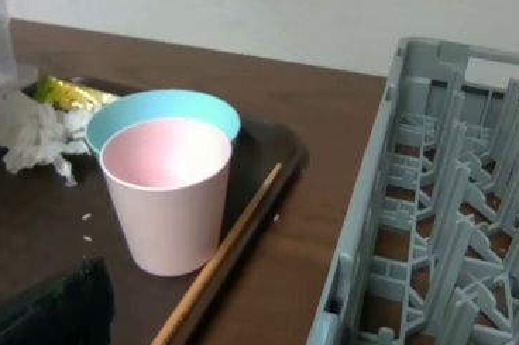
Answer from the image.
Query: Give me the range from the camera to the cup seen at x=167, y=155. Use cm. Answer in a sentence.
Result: I'd estimate 30.4 centimetres.
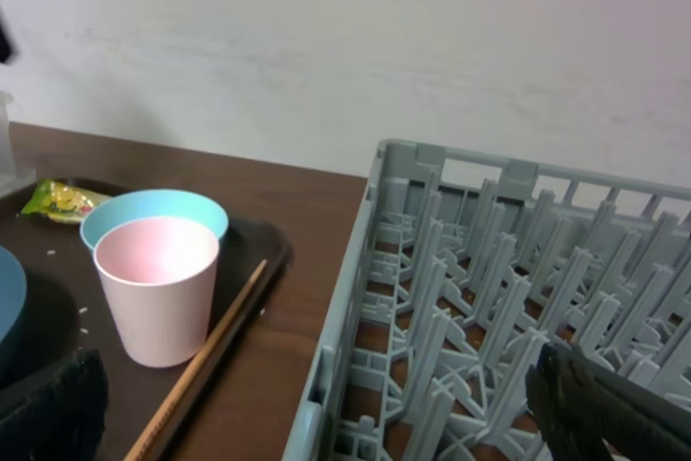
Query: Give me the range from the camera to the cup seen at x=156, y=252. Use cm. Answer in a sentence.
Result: I'd estimate 30.3 centimetres.
